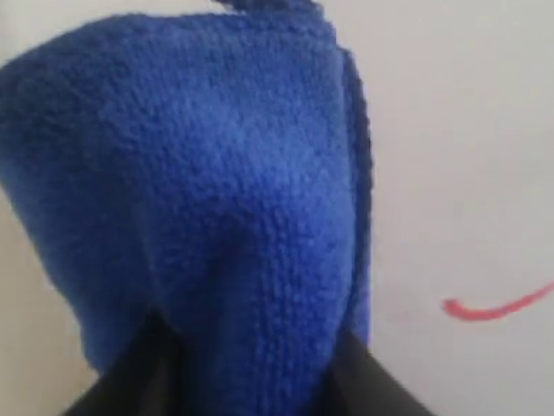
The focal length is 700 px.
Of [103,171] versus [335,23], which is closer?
[103,171]

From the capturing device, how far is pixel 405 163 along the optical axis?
0.19m

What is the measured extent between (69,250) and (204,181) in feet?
0.10

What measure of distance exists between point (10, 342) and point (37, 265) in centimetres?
2.3

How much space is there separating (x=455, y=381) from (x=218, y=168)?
0.10m

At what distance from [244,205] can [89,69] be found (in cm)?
3.0

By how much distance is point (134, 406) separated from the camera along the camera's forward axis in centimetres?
8.3

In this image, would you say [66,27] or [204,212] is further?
[66,27]

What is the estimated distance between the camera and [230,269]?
0.331ft

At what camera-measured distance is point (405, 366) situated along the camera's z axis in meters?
0.18

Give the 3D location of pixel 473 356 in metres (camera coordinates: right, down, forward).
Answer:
(0.048, 0.037, 0.176)

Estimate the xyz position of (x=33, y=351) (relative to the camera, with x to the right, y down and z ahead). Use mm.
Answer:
(-69, 41, 197)

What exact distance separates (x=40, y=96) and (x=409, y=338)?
0.11 meters

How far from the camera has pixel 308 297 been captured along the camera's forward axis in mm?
100

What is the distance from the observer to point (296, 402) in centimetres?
9.8

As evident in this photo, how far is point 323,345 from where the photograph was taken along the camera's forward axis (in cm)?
10.1

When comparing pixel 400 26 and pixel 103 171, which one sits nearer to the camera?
pixel 103 171

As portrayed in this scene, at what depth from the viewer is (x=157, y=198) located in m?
0.10

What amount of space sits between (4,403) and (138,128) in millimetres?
130

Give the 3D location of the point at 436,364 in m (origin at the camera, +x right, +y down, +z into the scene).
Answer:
(0.040, 0.039, 0.177)

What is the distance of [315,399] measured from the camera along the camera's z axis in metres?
0.10
